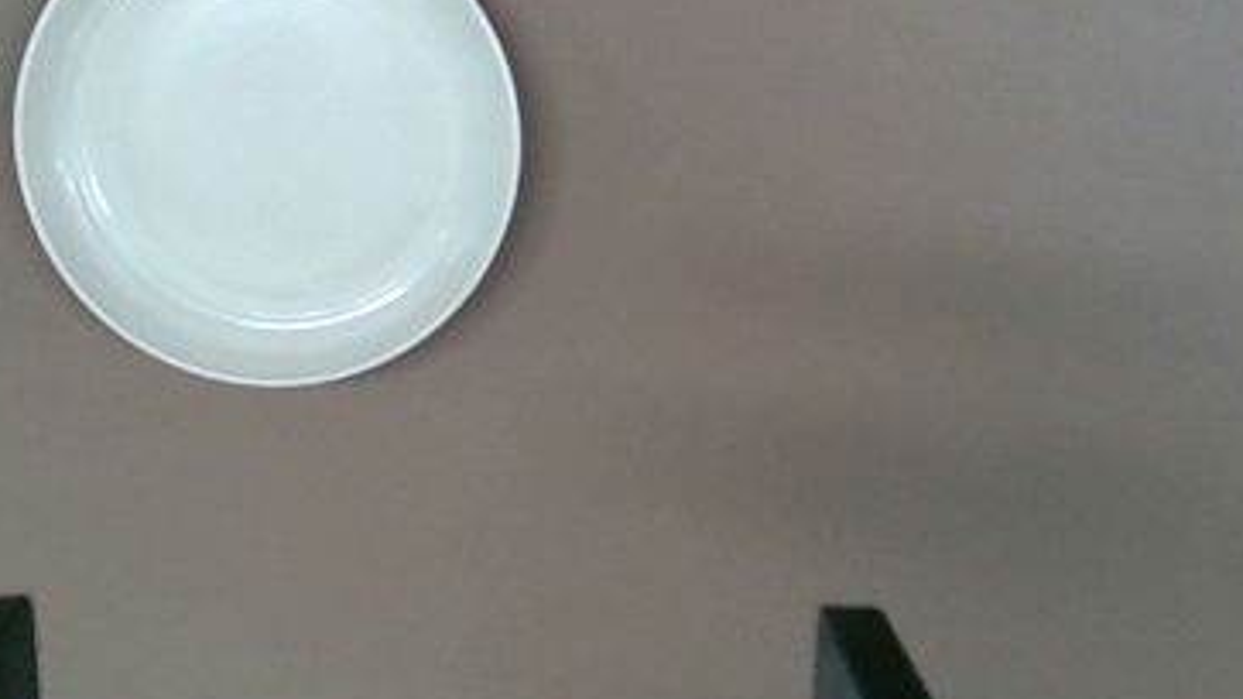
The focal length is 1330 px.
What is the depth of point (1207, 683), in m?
0.58
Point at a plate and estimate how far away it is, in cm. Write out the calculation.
Location: (268, 145)
Endpoints: (15, 137), (518, 137)
Size in pixels = 518 − 15 = 503 px
Physical size ≈ 19.7 cm
Depth = focal length × physical size / size in pixels = 1330 × 19.7 / 503 = 52.1 cm
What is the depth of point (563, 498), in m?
0.57
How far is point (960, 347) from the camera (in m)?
0.56
